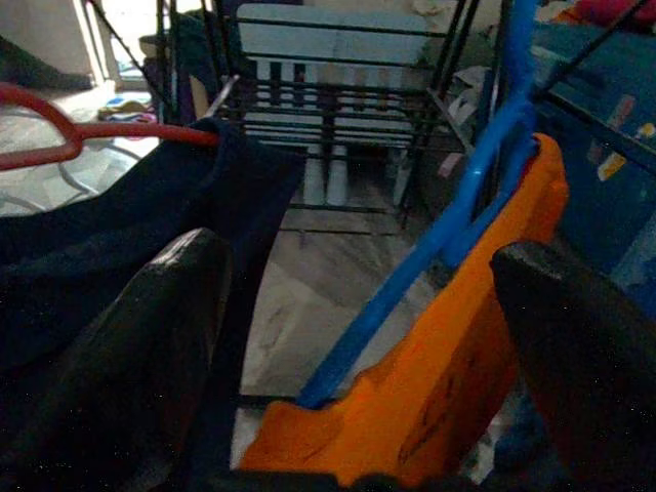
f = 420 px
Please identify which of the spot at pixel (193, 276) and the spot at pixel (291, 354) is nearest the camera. spot at pixel (193, 276)
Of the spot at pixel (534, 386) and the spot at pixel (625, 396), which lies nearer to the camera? spot at pixel (625, 396)
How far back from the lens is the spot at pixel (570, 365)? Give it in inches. 2.9
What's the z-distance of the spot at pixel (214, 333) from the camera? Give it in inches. 3.6
